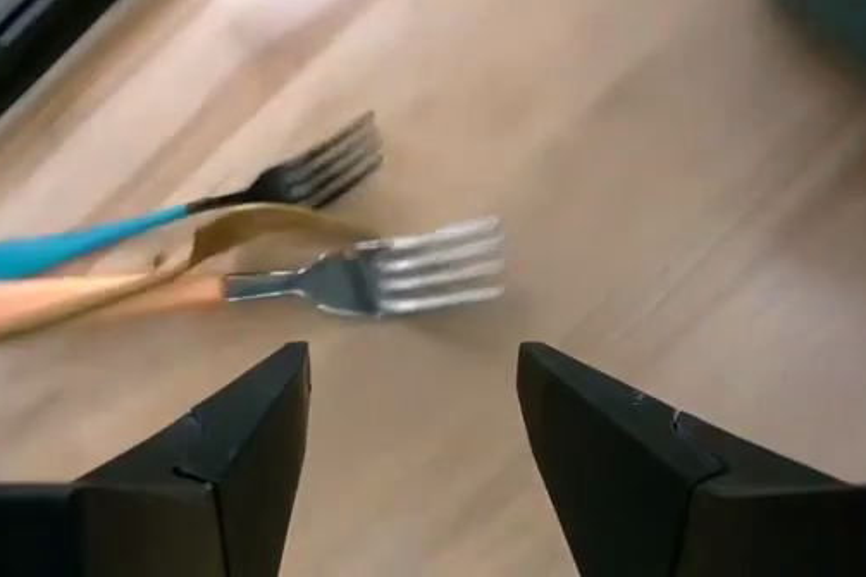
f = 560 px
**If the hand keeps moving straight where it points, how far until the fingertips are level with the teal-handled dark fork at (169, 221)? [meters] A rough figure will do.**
~0.11 meters

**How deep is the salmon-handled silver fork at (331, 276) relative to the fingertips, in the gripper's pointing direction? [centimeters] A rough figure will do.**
~8 centimeters

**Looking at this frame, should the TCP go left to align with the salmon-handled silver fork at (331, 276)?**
yes

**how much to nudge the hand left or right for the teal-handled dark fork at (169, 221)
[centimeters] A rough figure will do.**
9 centimeters left

